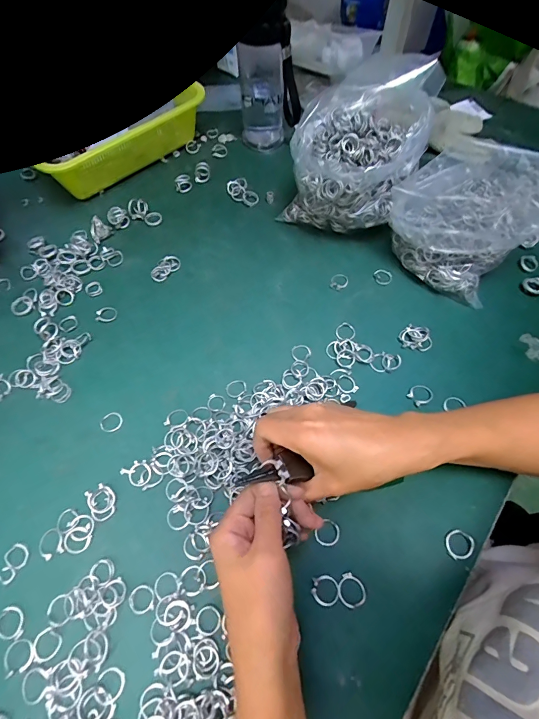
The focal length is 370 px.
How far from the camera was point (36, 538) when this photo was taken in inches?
12.96

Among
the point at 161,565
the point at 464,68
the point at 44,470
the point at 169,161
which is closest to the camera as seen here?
the point at 161,565

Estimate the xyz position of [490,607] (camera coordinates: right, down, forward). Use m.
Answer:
(0.153, 0.172, 0.257)

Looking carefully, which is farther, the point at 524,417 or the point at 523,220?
the point at 523,220

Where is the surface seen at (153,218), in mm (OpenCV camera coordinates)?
(-161, -196, 518)

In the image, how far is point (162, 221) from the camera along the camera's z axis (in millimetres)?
520

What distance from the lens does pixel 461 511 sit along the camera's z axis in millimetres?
332

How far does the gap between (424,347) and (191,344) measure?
0.857ft

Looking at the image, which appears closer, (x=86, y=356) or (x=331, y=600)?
(x=331, y=600)

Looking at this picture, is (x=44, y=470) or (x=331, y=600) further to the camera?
(x=44, y=470)

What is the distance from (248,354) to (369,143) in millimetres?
268

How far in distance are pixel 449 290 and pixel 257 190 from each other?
0.300m

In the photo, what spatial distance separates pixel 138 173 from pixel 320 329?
0.393 m

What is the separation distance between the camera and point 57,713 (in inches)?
10.73

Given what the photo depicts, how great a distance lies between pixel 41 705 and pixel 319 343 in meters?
0.386

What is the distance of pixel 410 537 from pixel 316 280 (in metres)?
0.300

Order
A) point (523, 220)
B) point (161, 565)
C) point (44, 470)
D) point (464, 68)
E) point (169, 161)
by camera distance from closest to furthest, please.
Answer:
point (161, 565), point (44, 470), point (523, 220), point (169, 161), point (464, 68)

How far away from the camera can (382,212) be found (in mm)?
459

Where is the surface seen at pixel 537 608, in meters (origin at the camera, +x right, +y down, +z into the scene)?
(0.155, 0.144, 0.214)

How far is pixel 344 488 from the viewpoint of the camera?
0.269 meters

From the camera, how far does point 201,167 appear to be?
0.547 metres

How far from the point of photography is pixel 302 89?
2.144ft

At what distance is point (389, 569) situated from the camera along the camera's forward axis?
12.55 inches
